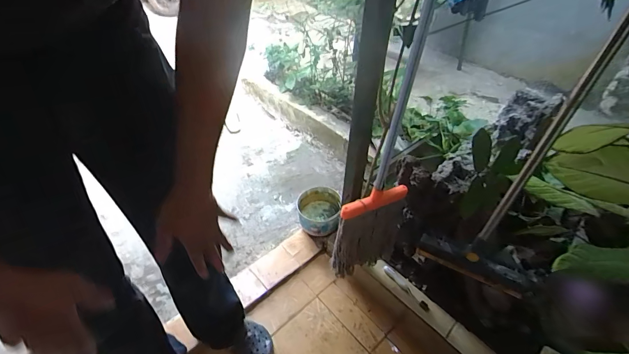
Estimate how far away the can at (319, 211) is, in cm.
127.9
